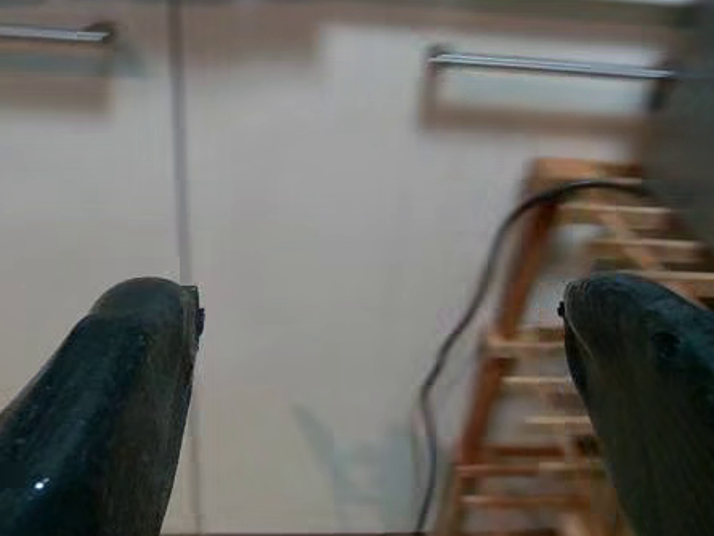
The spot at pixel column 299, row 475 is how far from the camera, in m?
0.799 meters from the camera.
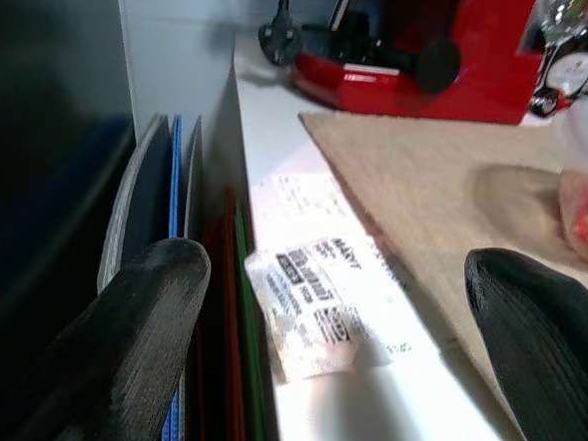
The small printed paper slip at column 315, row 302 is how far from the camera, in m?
0.166 meters from the camera.
